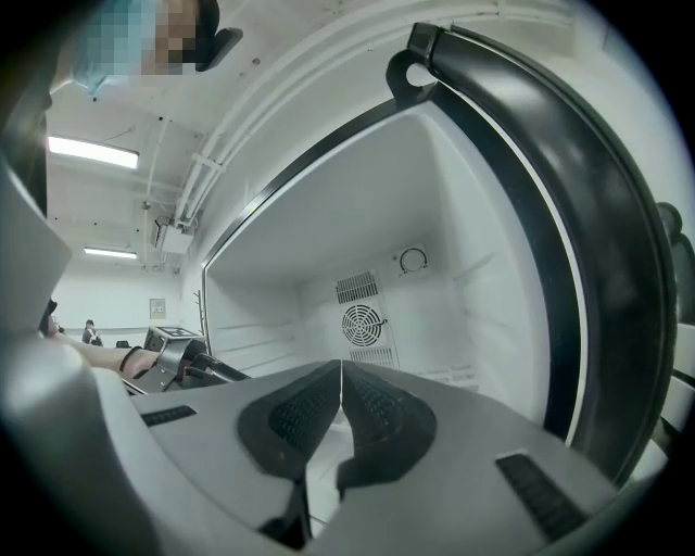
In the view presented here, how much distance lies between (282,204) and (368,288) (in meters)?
0.212

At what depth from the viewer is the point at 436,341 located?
0.236 metres

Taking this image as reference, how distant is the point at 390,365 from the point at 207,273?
371mm

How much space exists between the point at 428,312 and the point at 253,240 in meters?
0.281

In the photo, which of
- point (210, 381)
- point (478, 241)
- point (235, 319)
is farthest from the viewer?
point (235, 319)

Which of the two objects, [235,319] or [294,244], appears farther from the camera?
[235,319]

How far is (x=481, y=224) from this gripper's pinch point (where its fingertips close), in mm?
123

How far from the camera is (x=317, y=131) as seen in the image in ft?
3.703

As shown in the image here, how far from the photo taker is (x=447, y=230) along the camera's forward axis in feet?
0.505

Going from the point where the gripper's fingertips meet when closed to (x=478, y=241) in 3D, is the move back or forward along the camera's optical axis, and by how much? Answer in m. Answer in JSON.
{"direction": "back", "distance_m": 0.022}

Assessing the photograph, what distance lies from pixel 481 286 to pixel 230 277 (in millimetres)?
359

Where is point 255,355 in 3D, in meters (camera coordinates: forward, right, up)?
(0.278, -0.168, -0.149)

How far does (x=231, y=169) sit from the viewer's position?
6.299ft

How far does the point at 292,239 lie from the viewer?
211mm

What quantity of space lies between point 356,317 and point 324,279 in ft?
0.373

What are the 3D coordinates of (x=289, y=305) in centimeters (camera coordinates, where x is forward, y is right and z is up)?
(38.1, -12.9, -6.5)

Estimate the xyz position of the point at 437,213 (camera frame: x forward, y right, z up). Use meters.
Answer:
(0.180, 0.118, 0.082)

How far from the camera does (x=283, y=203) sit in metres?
0.146

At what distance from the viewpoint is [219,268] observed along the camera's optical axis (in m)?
0.241

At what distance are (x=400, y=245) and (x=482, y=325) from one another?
192mm

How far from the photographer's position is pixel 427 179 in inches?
5.05

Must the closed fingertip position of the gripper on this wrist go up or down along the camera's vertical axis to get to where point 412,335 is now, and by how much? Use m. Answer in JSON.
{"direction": "down", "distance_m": 0.043}

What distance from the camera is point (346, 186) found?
137mm

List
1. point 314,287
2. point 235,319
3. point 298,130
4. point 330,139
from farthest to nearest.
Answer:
point 298,130 → point 314,287 → point 235,319 → point 330,139

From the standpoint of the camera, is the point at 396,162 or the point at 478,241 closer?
the point at 478,241

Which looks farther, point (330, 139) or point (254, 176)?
point (254, 176)

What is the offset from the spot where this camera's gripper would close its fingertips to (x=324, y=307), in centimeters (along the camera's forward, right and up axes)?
(25.1, -3.4, -1.2)
